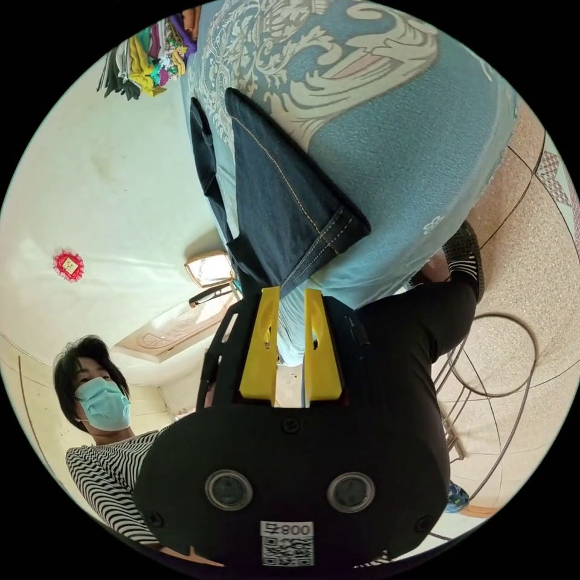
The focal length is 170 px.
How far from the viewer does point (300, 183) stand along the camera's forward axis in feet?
0.328

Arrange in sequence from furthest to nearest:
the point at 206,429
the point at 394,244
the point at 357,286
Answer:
the point at 357,286 > the point at 394,244 > the point at 206,429

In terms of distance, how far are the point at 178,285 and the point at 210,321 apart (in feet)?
3.703

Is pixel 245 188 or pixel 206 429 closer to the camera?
pixel 206 429

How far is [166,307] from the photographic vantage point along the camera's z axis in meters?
1.469

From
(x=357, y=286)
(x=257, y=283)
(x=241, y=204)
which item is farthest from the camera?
(x=257, y=283)

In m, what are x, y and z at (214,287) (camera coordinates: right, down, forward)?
(-0.786, -0.077, 1.601)

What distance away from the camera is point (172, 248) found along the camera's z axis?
100.6 cm

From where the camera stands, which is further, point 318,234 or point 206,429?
point 318,234

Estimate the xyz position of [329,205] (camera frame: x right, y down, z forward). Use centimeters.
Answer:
(2.2, -5.2, 8.9)

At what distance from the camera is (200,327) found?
2.297 metres

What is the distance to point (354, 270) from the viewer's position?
154 millimetres

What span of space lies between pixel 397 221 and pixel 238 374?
12.9 centimetres

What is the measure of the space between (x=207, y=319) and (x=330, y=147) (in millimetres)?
2505

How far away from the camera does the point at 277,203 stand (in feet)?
0.512

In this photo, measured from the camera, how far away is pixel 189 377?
3430 mm

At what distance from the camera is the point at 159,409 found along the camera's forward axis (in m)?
2.819

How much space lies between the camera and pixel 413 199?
0.253 feet

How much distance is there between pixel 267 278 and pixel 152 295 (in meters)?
1.476

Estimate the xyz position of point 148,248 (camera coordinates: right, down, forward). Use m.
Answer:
(-0.988, -0.316, 0.880)

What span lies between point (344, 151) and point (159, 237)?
4.127 ft

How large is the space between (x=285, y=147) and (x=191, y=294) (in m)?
1.784

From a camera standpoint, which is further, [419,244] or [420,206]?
[419,244]
